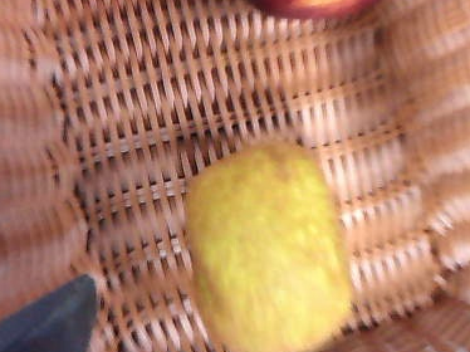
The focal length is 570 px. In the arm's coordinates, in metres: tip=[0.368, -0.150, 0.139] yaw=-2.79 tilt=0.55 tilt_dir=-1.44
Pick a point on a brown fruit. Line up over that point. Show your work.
Brown fruit: at (264, 248)
Spot straight below the gripper: (282, 278)
Offset right in the image ≈ -0.005 m
Offset up in the image ≈ 0.008 m
Image right, in the arm's axes = (cos(yaw), sin(yaw)) = (cos(-2.79), sin(-2.79)) = (-0.939, -0.344)
Image up, in the arm's axes = (-sin(yaw), cos(yaw)) = (0.344, -0.939)
Move = offset right * image right + offset up * image up = -0.005 * (-0.939, -0.344) + 0.008 * (0.344, -0.939) = (0.007, -0.006) m
New position = tip + move = (0.368, -0.150) + (0.007, -0.006) = (0.375, -0.156) m
Length of the move = sqrt(0.007^2 + (-0.006)^2) = 0.009 m
Lined up before the move (within 0.02 m)? 0.009 < 0.02, so yes
